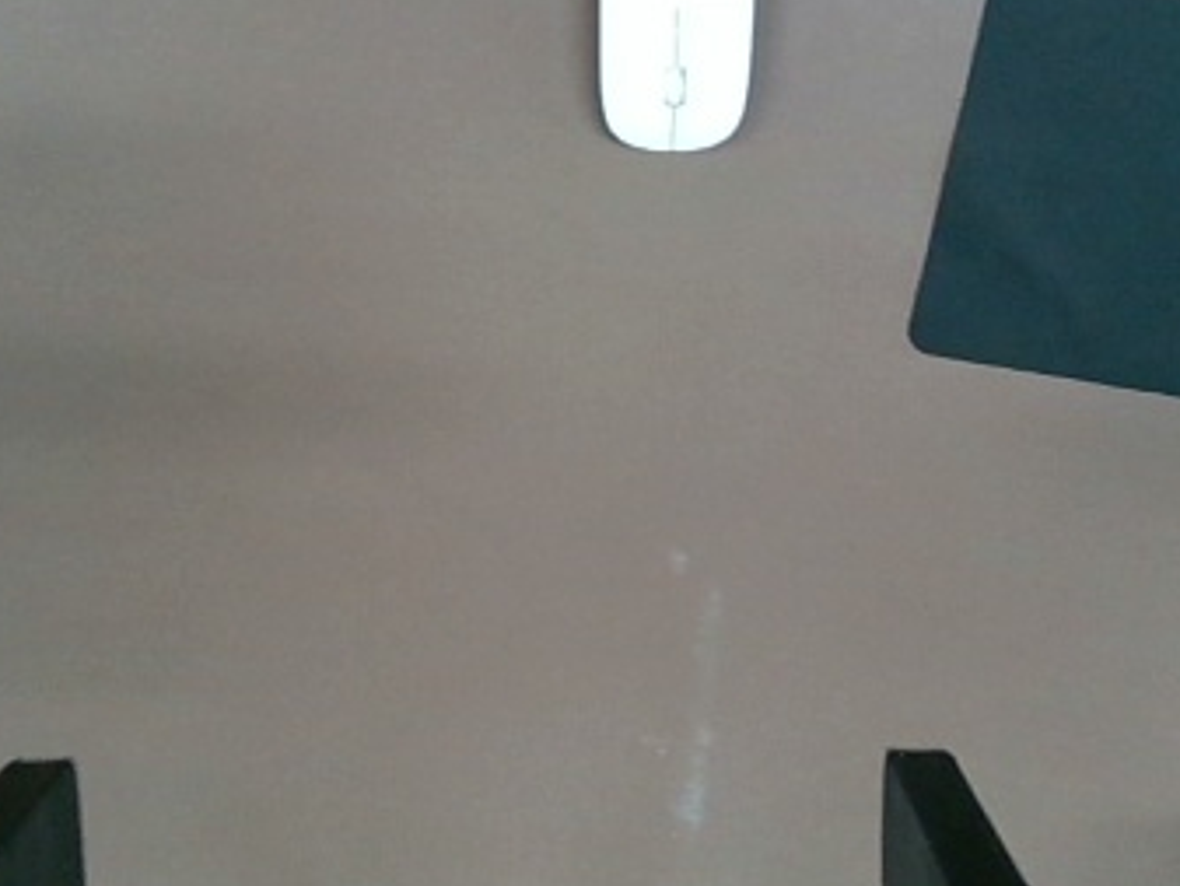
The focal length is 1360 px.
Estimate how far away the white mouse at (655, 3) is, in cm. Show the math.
Actual size: about 5.9 cm
Edges: (600, 3), (754, 3)
Size in the image = 754 - 600 = 154 px
Depth = focal length * actual size / size in the image = 1360 * 5.9 / 154 = 52.1 cm
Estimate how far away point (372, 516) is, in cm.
57.9
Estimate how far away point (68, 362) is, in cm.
56.0
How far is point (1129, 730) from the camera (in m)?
0.609
